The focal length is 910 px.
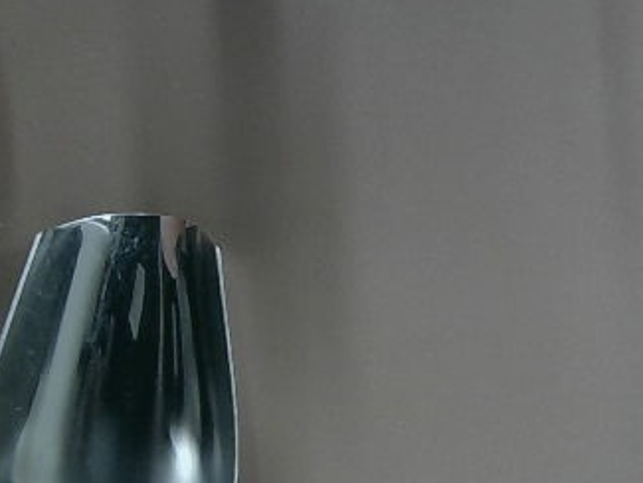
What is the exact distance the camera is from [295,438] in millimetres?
351

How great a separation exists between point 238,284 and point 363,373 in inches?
2.33

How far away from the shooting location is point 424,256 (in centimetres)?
35.0

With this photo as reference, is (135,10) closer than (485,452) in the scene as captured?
No

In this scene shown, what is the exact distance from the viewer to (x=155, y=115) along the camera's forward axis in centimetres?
36.6

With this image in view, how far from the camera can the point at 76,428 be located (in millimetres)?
324

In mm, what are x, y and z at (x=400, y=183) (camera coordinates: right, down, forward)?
(31, -22, 353)

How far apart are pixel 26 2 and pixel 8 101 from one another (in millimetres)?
39

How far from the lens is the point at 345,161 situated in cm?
35.6

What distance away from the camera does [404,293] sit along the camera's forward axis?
1.149 ft

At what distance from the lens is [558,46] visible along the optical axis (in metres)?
0.351

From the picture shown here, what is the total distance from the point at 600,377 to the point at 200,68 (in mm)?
195

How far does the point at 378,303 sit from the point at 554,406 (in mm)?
78

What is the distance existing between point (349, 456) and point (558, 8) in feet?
0.625

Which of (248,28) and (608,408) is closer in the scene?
(608,408)

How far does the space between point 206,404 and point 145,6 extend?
6.17 inches

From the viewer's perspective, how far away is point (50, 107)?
37.0 centimetres

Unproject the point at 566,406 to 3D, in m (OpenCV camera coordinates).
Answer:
(0.094, 0.063, 0.340)

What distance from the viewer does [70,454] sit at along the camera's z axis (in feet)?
1.055

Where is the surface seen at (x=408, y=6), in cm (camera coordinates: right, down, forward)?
(3.4, -9.1, 35.8)

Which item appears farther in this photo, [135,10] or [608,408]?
[135,10]
